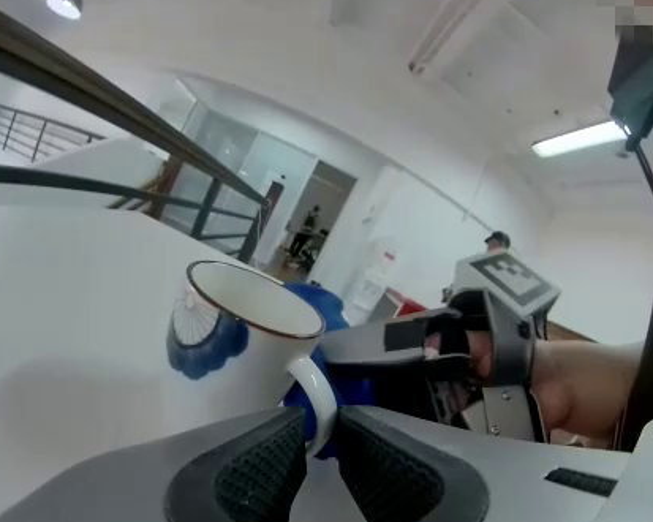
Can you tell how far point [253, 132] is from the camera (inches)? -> Its depth is about 173in.
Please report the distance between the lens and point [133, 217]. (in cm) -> About 49cm from the camera.
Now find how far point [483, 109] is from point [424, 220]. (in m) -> The distance is about 1.83m.
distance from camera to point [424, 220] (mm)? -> Roughly 3038mm.
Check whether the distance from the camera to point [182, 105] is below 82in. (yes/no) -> no
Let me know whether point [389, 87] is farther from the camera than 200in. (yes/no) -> no
